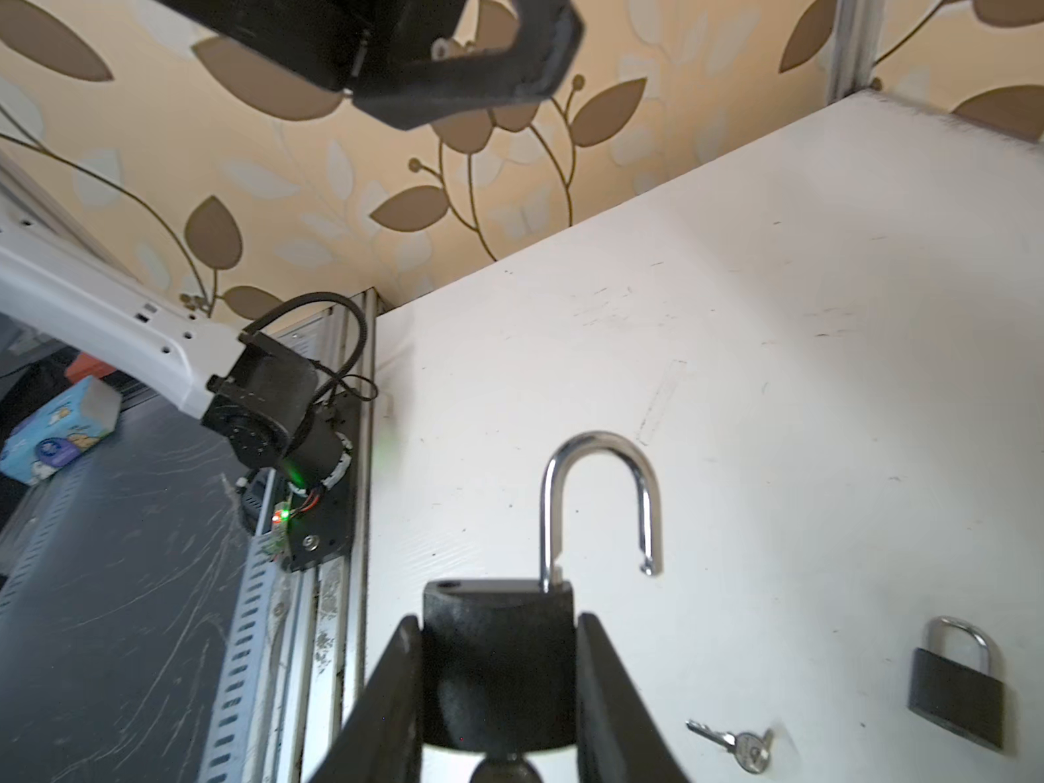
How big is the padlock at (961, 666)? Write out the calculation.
True size ≈ 5.4 cm
Endpoints: (954, 732), (966, 621)
Apparent size = √((966 − 954)² + (732 − 621)²) = 112 px
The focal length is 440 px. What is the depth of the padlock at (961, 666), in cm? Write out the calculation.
Distance from the camera = focal length × true size / apparent size = 440 × 5.4 / 112 = 21.2 cm
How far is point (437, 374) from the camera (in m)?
0.521
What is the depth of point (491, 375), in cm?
48.6
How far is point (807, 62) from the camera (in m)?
0.608
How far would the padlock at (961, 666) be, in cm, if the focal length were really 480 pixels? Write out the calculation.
Distance from the camera = focal length × true size / apparent size = 480 × 5.4 / 112 = 23.1 cm
